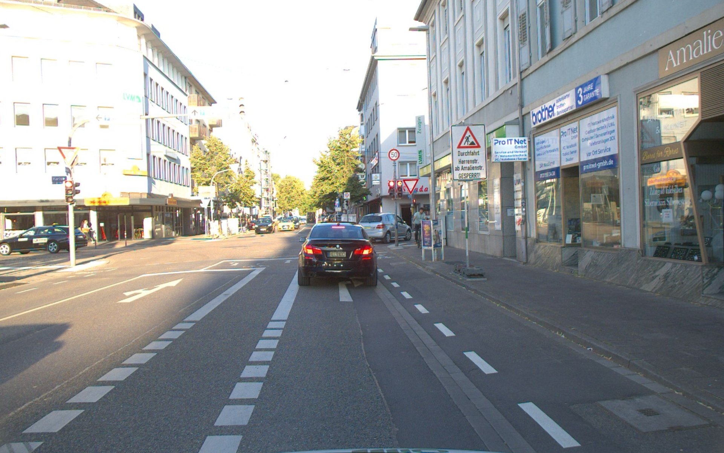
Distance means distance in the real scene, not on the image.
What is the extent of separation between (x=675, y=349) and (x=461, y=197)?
728 inches

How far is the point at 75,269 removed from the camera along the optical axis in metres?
22.8

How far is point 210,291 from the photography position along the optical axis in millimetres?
13465

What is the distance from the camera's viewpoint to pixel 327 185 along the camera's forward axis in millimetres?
63309

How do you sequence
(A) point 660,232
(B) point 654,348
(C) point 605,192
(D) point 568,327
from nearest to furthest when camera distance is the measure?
1. (B) point 654,348
2. (D) point 568,327
3. (A) point 660,232
4. (C) point 605,192

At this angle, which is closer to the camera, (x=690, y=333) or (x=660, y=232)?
(x=690, y=333)

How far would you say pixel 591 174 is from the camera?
14.3m

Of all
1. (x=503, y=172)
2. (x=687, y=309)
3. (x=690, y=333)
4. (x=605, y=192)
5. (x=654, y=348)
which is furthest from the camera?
(x=503, y=172)

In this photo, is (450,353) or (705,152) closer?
(450,353)

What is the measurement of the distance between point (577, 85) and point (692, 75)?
403 cm

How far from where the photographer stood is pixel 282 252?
1119 inches

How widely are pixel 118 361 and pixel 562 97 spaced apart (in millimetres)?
10787

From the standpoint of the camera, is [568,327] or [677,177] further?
[677,177]

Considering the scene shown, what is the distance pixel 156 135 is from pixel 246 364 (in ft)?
160

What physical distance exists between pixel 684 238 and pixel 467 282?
426 centimetres

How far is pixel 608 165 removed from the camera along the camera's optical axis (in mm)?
11942

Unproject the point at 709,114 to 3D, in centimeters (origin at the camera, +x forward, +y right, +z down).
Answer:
(879, 493, -149)

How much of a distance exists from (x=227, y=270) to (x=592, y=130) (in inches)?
458

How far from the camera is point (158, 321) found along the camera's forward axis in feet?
30.7

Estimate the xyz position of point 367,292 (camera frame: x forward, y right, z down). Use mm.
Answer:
(13486, -6, 1465)

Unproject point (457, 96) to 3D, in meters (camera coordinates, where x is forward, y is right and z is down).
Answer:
(24.80, 3.65, -4.90)

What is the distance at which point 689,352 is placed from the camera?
609 centimetres

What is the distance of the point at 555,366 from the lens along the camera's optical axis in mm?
6081
